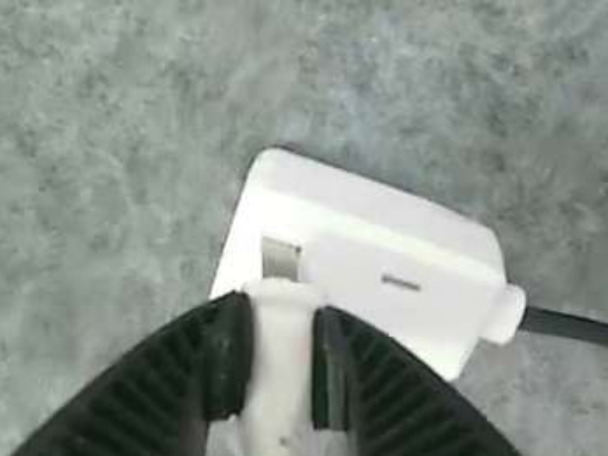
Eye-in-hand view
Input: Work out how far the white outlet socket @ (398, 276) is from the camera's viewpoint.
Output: about 5 inches
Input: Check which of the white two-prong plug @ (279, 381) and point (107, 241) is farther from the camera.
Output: point (107, 241)
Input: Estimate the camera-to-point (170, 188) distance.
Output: about 6 inches
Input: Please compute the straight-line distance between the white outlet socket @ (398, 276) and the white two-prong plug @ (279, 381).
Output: about 1 inch
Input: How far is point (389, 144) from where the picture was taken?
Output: about 5 inches
